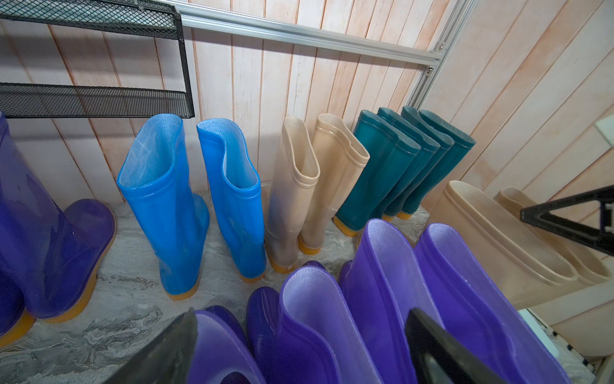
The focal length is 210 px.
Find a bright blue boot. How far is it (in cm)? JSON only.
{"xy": [233, 200], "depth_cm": 25.7}
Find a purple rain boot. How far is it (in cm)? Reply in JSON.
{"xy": [54, 244], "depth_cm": 31.3}
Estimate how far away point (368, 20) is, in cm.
53.0
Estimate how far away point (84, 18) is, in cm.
25.6
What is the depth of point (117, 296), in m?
0.380
